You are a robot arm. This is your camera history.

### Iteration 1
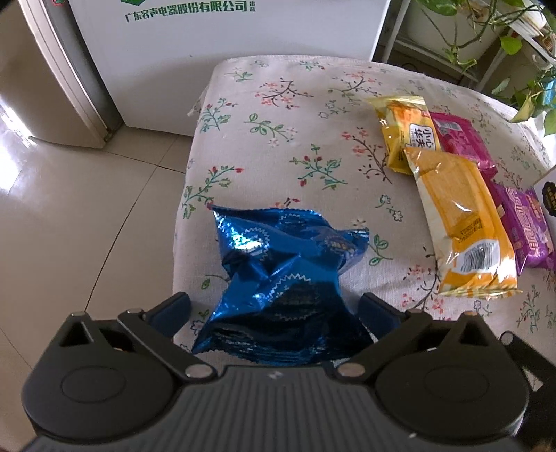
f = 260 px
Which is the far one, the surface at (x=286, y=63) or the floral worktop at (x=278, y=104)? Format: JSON {"estimate": "surface at (x=286, y=63)"}
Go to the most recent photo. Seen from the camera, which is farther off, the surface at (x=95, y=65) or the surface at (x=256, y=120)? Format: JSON {"estimate": "surface at (x=95, y=65)"}

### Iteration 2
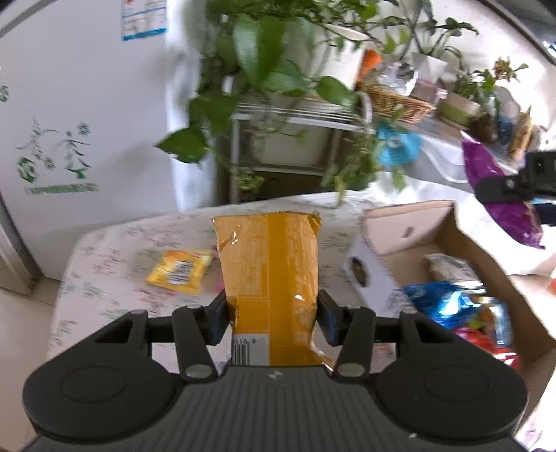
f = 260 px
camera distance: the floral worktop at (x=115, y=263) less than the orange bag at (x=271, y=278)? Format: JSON {"estimate": false}
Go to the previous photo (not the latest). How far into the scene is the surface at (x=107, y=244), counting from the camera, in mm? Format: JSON {"estimate_mm": 450}
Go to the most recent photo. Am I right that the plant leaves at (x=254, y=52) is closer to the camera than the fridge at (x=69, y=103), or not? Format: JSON {"estimate": true}

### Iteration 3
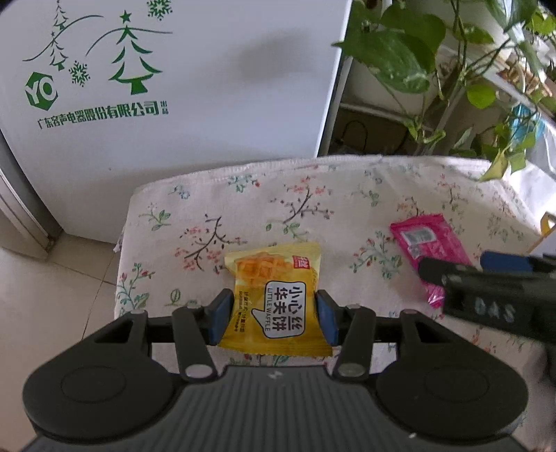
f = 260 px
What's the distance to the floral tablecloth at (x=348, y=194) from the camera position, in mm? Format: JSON {"estimate_mm": 238}
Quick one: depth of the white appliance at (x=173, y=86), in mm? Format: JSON {"estimate_mm": 196}
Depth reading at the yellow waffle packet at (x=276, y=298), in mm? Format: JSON {"estimate_mm": 142}
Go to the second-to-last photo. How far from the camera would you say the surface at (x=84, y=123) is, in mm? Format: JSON {"estimate_mm": 278}
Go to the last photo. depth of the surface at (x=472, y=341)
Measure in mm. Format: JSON {"estimate_mm": 149}

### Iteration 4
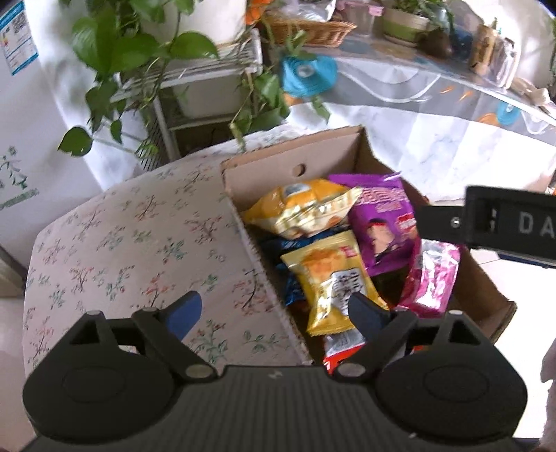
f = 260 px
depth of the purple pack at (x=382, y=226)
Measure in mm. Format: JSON {"estimate_mm": 215}
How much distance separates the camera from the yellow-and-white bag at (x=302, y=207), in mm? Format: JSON {"estimate_mm": 195}
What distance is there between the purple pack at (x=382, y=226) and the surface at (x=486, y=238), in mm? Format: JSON {"estimate_mm": 158}
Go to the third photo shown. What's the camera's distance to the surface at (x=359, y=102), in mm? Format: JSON {"estimate_mm": 465}
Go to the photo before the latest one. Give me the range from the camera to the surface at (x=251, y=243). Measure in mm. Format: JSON {"estimate_mm": 195}
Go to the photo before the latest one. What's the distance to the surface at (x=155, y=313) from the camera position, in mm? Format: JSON {"estimate_mm": 154}
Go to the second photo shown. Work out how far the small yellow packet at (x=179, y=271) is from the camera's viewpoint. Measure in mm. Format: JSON {"estimate_mm": 285}
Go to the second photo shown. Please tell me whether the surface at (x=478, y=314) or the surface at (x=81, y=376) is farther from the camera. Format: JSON {"estimate": "surface at (x=478, y=314)"}
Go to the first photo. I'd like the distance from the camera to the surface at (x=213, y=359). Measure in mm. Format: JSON {"estimate_mm": 125}
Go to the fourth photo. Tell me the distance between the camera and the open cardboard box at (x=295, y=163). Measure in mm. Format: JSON {"estimate_mm": 296}
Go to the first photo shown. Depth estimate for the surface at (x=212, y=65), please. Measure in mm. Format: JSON {"estimate_mm": 326}
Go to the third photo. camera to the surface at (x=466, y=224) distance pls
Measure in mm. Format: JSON {"estimate_mm": 229}
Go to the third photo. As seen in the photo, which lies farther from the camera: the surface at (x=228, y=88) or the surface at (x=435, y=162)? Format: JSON {"estimate": "surface at (x=435, y=162)"}
